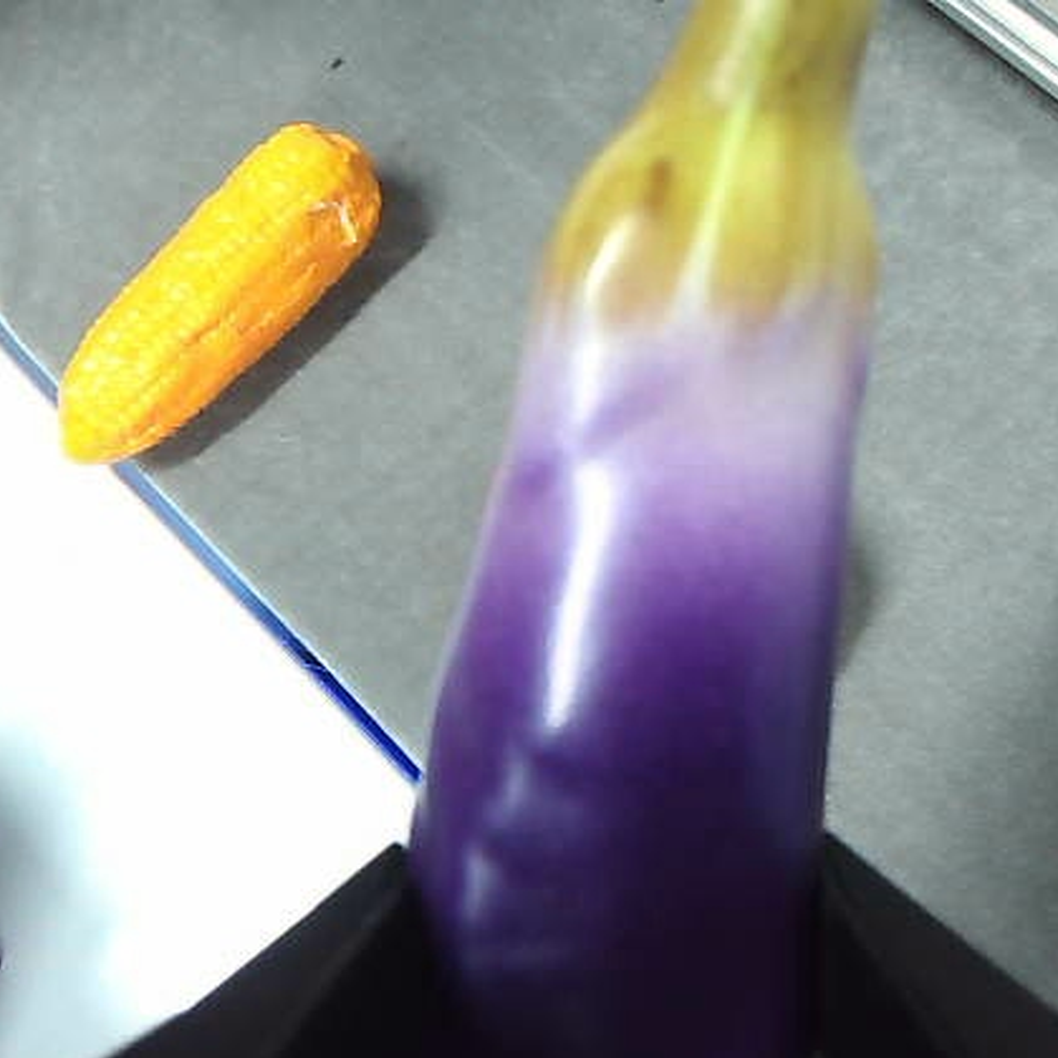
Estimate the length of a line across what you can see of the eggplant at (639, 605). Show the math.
Real size ≈ 3.4 cm
Endpoints: (469, 596), (837, 617)
Apparent size = √((837 - 469)² + (617 - 596)²) = 369 px
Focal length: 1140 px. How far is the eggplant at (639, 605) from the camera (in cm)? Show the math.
Distance from the camera = focal length × real size / apparent size = 1140 × 3.4 / 369 = 10.5 cm
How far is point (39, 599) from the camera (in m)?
0.38
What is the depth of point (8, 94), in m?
0.43
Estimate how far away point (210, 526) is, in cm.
38.5
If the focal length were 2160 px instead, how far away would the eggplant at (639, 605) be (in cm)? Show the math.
Distance from the camera = focal length × real size / apparent size = 2160 × 3.4 / 369 = 19.9 cm
